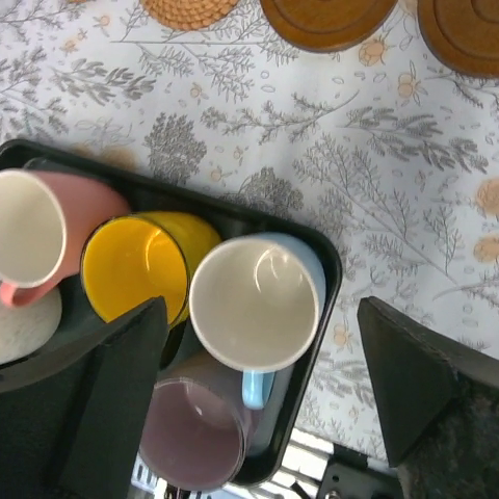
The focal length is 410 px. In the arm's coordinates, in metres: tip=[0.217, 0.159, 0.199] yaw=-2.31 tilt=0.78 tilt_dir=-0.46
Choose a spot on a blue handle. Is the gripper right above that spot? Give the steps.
Blue handle: at (257, 384)
Going straight down, the gripper lands at: (307, 264)
Error right in the image ≈ -0.031 m
Error up in the image ≈ -0.079 m
Image right, in the arm's axes = (cos(yaw), sin(yaw)) = (cos(-2.31), sin(-2.31)) = (-0.674, -0.739)
Image up, in the arm's axes = (-sin(yaw), cos(yaw)) = (0.739, -0.674)
Move = error right × image right + error up × image up = -0.031 × (-0.674, -0.739) + (-0.079) × (0.739, -0.674) = (-0.037, 0.076) m
Goal = tip + move = (0.217, 0.159) + (-0.037, 0.076) = (0.180, 0.235) m
Length of the move = √((-0.037)² + 0.076²) = 0.085 m
Lined up (within 0.02 m)? 0.085 ≥ 0.02, so no
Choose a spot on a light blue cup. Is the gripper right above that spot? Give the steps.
Light blue cup: at (257, 290)
Going straight down, the gripper lands at: (307, 264)
Error right in the image ≈ -0.053 m
Error up in the image ≈ -0.034 m
Image right, in the arm's axes = (cos(yaw), sin(yaw)) = (cos(-2.31), sin(-2.31)) = (-0.674, -0.739)
Image up, in the arm's axes = (-sin(yaw), cos(yaw)) = (0.739, -0.674)
Move = error right × image right + error up × image up = -0.053 × (-0.674, -0.739) + (-0.034) × (0.739, -0.674) = (0.011, 0.062) m
Goal = tip + move = (0.217, 0.159) + (0.011, 0.062) = (0.228, 0.221) m
Length of the move = √(0.011² + 0.062²) = 0.063 m
Lined up (within 0.02 m)? 0.063 ≥ 0.02, so no
